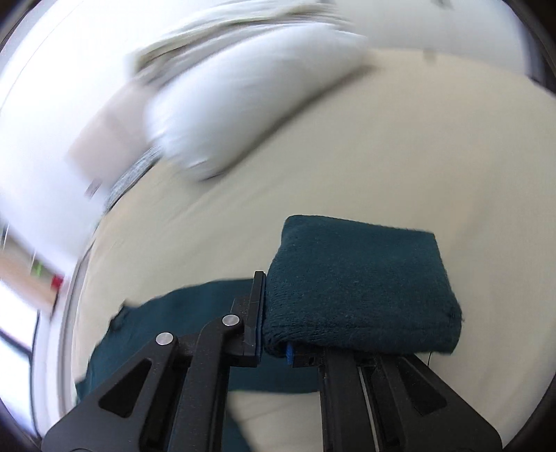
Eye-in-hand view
Q: What depth would a depth sensor at the camera report for the spot at [409, 66]?
A: ~34.8 cm
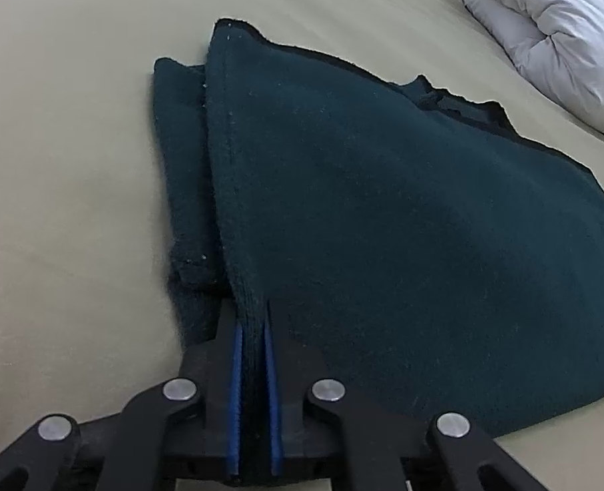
Q: What depth would a depth sensor at the camera report for the spot at [587, 192]?
A: ~31.3 cm
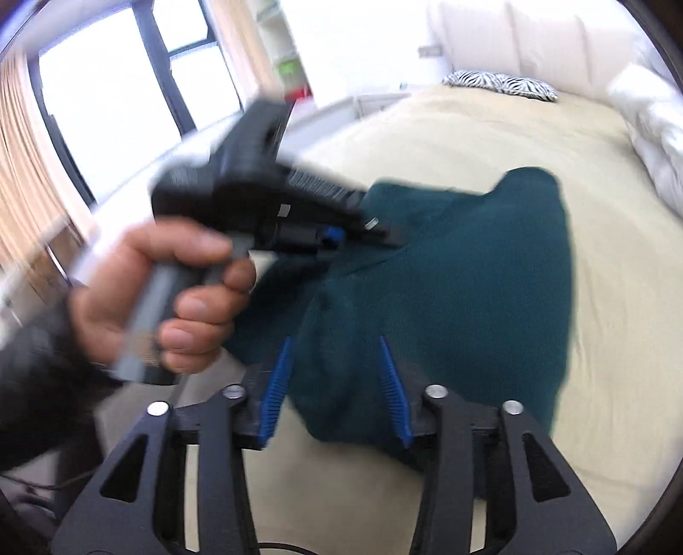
Q: What depth would a depth sensor at the camera report for the spot at [358, 420]?
A: ~11.3 cm
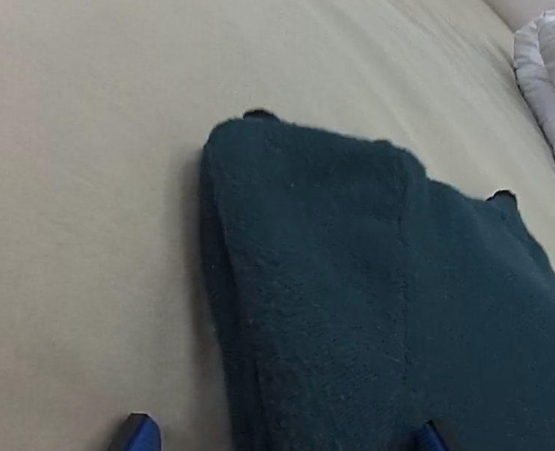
Q: What depth would a depth sensor at the camera report for the spot at [313, 408]?
A: ~10.3 cm
